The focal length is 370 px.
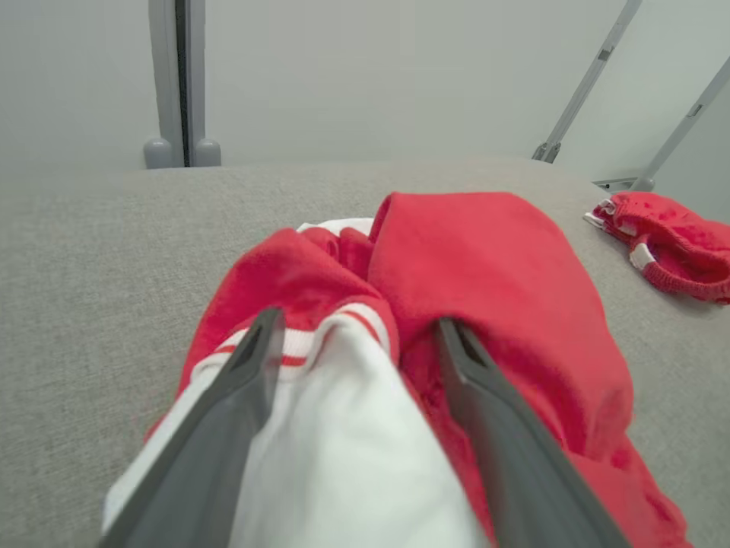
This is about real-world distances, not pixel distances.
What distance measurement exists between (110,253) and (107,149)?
431mm

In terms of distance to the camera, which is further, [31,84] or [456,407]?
[31,84]

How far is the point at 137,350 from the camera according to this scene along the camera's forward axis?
6.21 inches

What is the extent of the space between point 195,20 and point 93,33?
11.9 cm

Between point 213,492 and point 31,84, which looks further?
point 31,84

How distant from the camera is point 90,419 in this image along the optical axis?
0.440 ft

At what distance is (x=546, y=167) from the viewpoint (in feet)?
1.76

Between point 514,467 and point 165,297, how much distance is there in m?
0.17

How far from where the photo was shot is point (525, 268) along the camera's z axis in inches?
4.73

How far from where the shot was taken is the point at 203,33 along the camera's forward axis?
0.48m

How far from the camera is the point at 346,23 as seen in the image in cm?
56.7

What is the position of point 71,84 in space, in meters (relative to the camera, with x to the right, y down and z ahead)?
(-0.365, -0.236, 0.446)

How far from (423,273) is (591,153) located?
1473 millimetres

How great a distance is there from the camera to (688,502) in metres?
0.17

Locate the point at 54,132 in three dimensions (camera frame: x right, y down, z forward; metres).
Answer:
(-0.406, -0.185, 0.471)

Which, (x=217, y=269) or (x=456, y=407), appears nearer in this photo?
(x=456, y=407)

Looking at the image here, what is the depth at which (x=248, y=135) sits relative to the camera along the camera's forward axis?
2.031ft

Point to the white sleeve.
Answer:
[344,456]
